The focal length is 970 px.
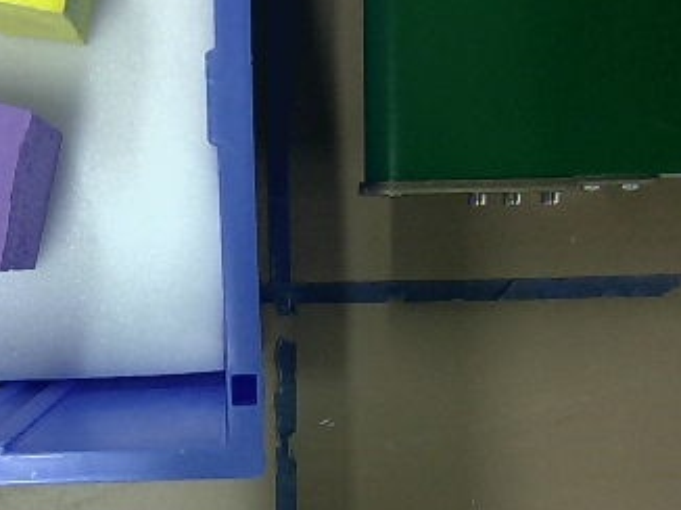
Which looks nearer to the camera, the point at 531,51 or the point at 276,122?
the point at 531,51

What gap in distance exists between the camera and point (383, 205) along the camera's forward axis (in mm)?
370

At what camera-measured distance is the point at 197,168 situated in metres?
0.346

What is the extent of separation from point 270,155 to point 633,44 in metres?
0.128

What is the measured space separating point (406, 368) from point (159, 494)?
10.7 centimetres

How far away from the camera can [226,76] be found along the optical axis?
0.284m

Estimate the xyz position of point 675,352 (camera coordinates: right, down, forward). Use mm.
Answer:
(127, 38, 385)

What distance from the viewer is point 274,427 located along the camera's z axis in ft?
1.211

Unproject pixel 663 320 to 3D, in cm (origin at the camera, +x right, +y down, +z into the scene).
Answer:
(12.2, 2.6, 38.3)

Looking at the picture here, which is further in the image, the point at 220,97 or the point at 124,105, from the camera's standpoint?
the point at 124,105

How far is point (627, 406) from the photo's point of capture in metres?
0.384

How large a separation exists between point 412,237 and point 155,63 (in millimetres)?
115

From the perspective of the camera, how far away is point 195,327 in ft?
1.136

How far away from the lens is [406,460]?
1.231 feet

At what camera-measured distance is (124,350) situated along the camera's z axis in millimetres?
344

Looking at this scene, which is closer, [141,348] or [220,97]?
[220,97]

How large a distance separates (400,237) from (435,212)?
0.053ft

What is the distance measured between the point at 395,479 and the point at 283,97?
0.500 feet

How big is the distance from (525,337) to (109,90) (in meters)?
0.181

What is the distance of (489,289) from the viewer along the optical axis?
14.82 inches

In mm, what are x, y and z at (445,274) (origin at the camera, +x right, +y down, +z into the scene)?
(40, 8, 374)
